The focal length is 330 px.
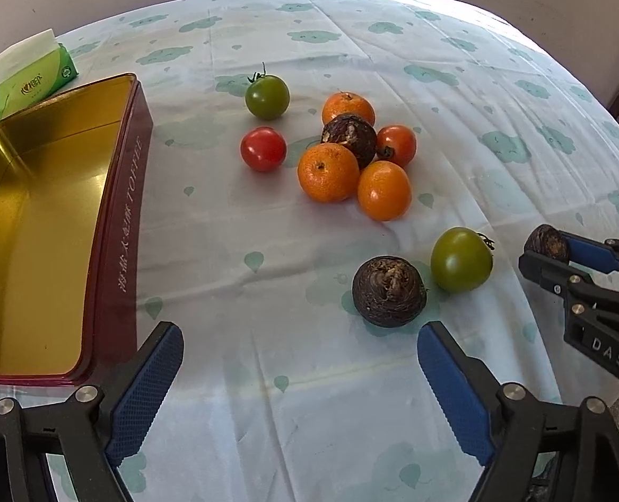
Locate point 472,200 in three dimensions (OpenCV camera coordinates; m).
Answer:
(0.122, -0.036, 0.221)

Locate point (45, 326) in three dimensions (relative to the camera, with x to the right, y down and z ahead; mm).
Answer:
(-166, 51, 153)

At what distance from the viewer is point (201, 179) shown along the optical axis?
21.7 centimetres

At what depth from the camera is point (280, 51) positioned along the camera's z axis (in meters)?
0.320

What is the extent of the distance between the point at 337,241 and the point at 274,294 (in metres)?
0.051

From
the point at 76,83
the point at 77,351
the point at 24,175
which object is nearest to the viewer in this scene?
the point at 77,351

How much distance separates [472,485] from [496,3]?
4.029 feet

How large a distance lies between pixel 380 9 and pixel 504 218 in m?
0.442

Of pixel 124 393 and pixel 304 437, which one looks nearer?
pixel 124 393

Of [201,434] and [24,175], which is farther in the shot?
[24,175]

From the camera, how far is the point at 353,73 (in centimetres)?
30.1

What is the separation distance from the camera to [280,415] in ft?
0.480

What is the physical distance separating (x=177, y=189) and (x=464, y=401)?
20.9cm

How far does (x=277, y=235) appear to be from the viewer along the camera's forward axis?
0.197 metres

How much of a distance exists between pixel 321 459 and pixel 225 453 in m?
0.047

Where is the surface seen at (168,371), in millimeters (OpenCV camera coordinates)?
(-44, 39, 91)

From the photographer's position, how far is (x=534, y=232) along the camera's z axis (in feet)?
0.581

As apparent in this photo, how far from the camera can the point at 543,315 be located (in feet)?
0.581

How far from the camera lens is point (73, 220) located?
194mm

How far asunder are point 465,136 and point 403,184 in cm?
13.0

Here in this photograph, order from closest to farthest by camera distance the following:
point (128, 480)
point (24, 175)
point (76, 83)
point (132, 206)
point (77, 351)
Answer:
point (128, 480) < point (77, 351) < point (132, 206) < point (24, 175) < point (76, 83)

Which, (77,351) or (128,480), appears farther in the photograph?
(77,351)

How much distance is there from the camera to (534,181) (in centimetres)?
24.1
